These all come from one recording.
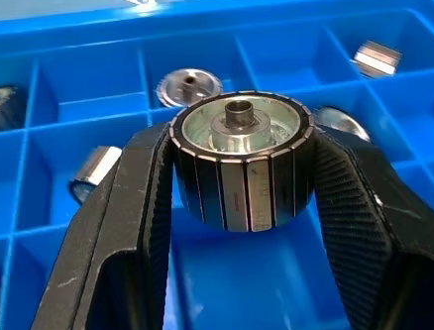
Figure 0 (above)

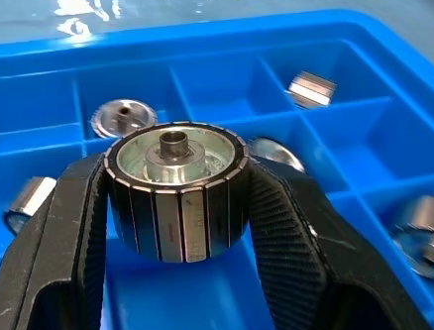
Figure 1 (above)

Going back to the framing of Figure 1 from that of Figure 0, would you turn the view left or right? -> Right
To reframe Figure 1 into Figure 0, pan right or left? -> Left
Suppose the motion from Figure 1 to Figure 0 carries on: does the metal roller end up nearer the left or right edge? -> Right
